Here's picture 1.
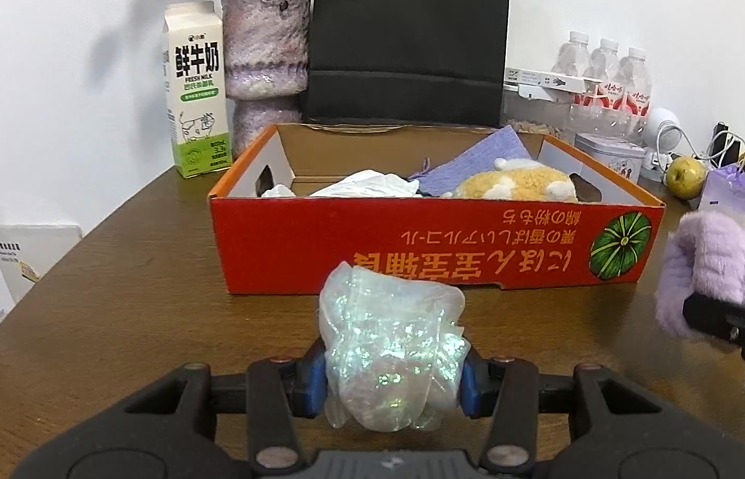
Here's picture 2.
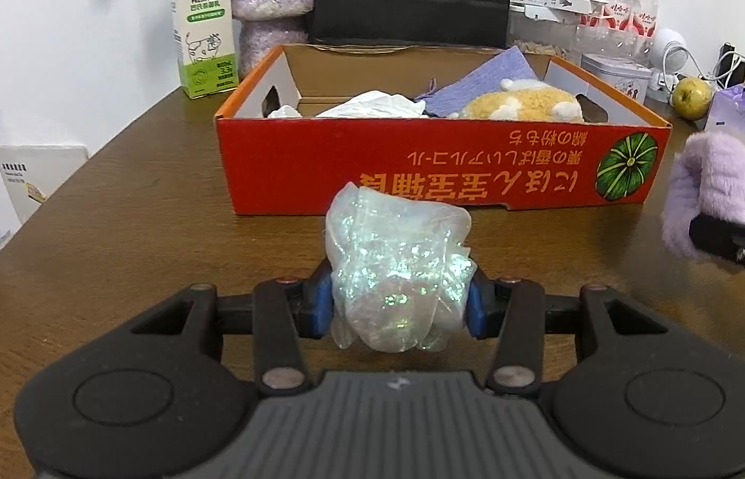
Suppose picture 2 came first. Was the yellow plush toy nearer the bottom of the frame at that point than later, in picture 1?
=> no
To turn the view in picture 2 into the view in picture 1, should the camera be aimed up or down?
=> up
